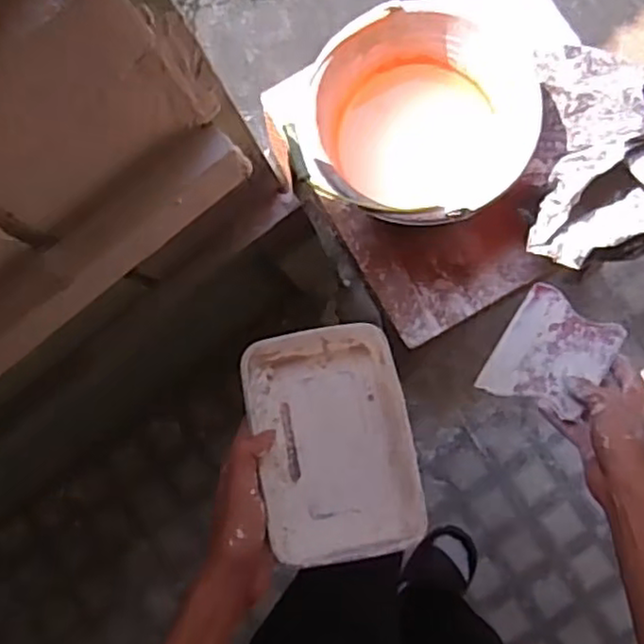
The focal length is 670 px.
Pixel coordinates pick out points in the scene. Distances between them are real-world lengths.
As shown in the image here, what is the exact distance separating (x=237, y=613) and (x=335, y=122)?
0.644 m

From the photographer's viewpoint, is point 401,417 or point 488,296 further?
point 488,296

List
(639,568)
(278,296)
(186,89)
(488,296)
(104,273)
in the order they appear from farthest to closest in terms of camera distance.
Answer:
(278,296), (488,296), (104,273), (186,89), (639,568)

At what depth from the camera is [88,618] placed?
143.4 centimetres

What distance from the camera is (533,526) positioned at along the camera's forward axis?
1360mm

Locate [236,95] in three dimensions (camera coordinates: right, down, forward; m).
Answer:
(-0.189, -0.501, 1.478)

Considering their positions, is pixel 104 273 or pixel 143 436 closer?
pixel 104 273

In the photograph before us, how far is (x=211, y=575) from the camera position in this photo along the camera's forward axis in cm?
44.7

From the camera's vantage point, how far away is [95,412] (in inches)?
55.02

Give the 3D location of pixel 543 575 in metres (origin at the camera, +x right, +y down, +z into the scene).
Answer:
(0.447, 0.512, 1.347)

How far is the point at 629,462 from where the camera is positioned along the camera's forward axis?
0.524 metres

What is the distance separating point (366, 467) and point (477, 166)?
0.474 meters

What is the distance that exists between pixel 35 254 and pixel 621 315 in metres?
1.157

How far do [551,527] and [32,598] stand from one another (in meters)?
1.098

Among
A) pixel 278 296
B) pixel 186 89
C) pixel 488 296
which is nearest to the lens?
pixel 186 89

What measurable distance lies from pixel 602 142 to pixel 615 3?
792mm

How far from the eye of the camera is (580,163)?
2.703ft

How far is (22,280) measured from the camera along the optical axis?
613mm

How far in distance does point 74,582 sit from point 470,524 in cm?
85.2

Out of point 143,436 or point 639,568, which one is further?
point 143,436

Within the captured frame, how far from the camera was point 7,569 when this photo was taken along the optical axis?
141.3 centimetres

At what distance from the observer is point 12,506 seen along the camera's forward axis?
1407 millimetres

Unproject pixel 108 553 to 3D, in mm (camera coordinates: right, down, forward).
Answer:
(-461, 500, 1439)
